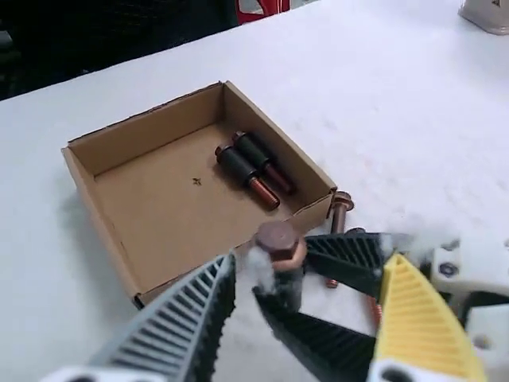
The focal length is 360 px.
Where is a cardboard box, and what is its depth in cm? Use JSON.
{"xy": [167, 211], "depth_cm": 29.2}
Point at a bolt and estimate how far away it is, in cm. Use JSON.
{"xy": [228, 158], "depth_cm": 30.5}
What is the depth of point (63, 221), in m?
0.300
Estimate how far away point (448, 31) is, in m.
0.406
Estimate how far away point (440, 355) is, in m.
0.083
